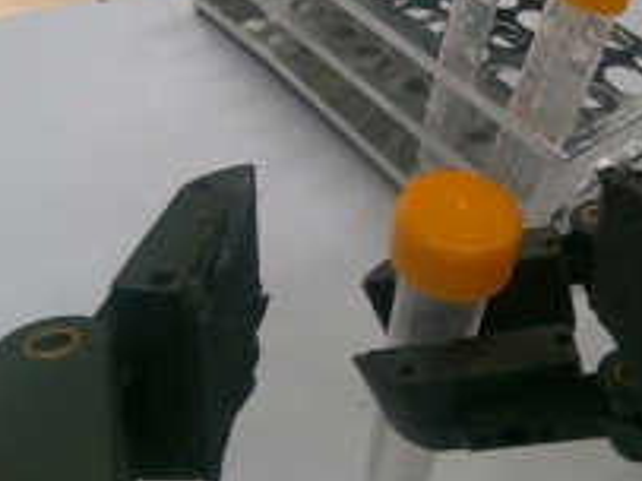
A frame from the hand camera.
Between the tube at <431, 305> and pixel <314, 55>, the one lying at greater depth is pixel <314, 55>.
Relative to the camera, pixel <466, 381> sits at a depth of 115mm.
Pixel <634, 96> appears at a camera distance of 252mm.
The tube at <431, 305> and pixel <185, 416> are 52mm apart.
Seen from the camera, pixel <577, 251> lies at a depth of 142mm.
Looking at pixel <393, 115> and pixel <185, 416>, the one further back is pixel <393, 115>.
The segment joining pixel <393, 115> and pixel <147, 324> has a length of 225mm.
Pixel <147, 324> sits 76mm from the camera.
